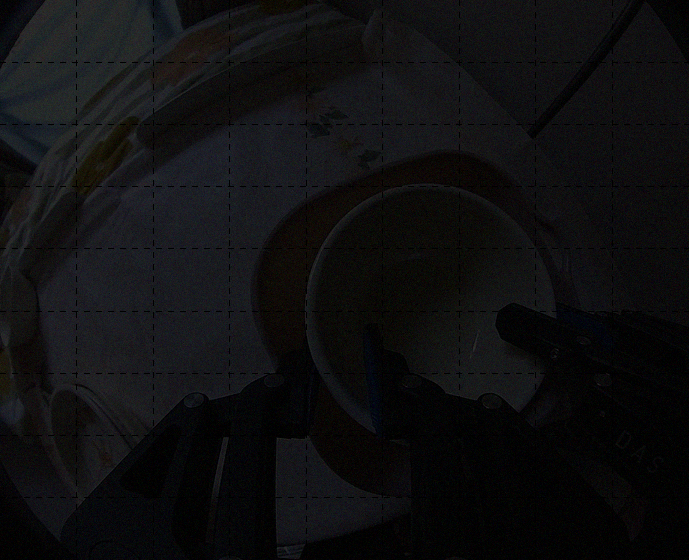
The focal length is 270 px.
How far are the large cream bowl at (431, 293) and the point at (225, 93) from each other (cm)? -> 26.8 cm
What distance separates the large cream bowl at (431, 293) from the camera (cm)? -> 14.2 cm
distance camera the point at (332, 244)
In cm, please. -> 10.7 cm
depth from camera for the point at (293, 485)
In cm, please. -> 14.2 cm
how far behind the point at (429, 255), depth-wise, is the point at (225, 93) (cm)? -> 7.6 cm
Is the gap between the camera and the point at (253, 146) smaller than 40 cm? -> Yes
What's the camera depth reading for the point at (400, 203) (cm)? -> 11.8 cm
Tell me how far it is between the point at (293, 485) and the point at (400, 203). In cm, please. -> 20.0 cm
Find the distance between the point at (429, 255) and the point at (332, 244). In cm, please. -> 5.9 cm
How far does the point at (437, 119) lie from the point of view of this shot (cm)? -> 20.0 cm
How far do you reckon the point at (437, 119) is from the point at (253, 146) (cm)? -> 16.3 cm
